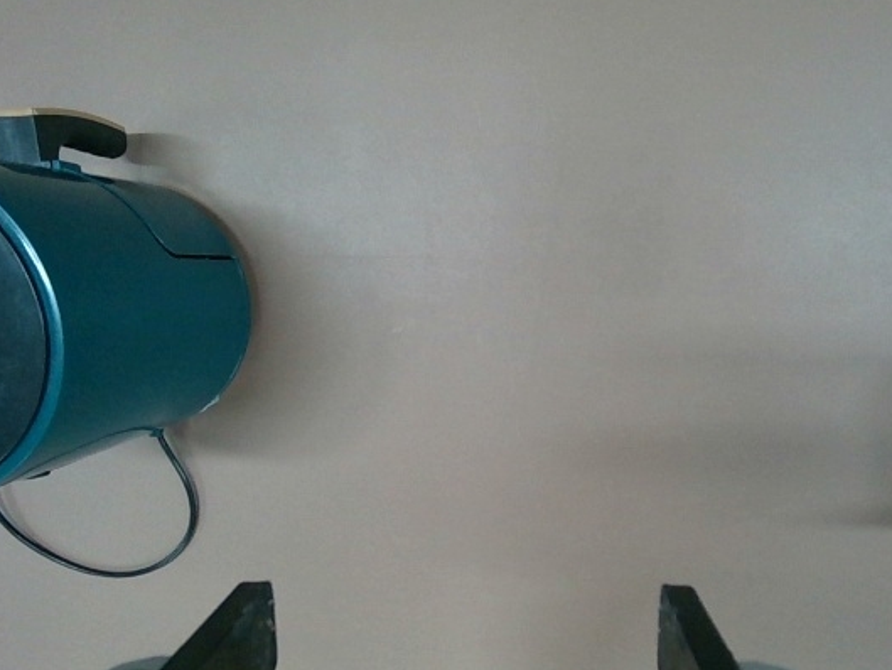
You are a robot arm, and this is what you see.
* **the large dark teal drum at (107, 306) lateral position vs fingertips (centimetres; count right as positive):** -25
* **the large dark teal drum at (107, 306) depth along approach from the jaw tips (centimetres):** 26
